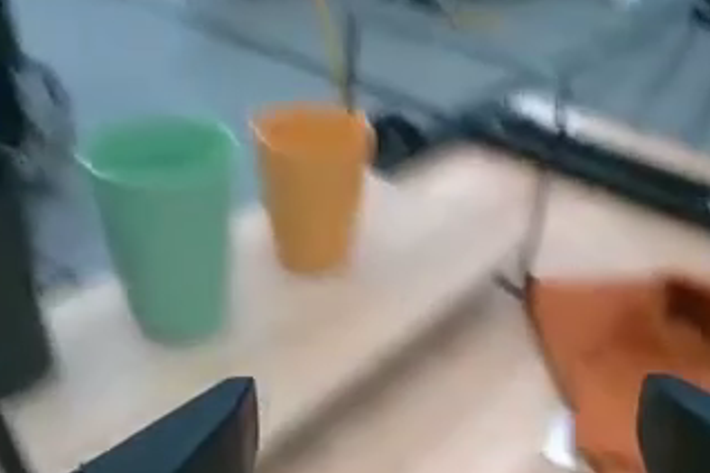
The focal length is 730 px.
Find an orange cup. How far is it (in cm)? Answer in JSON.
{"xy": [312, 135], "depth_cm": 50.6}
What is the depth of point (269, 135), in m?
0.494
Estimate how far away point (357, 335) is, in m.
0.475
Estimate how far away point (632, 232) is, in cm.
70.1
